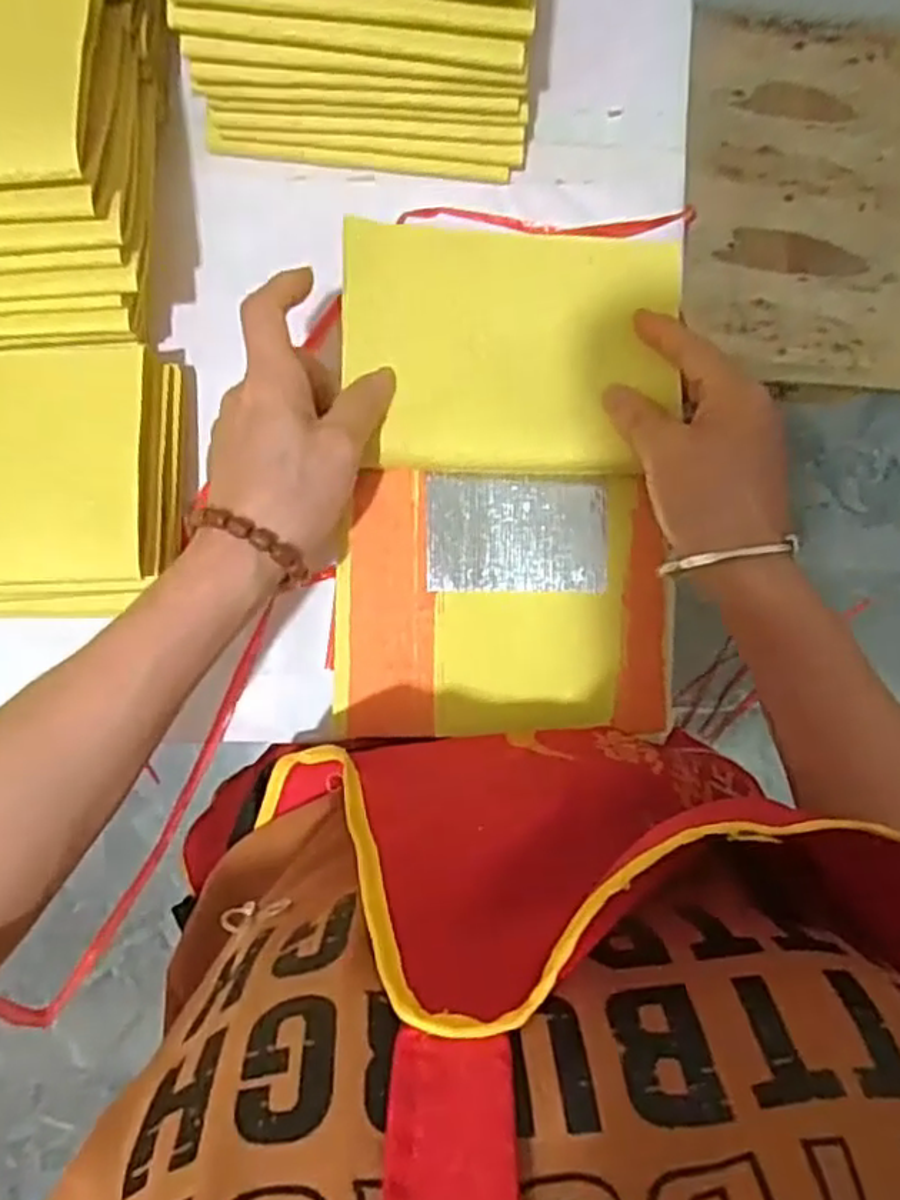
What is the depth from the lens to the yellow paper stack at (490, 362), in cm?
40.3
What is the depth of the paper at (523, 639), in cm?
40.5
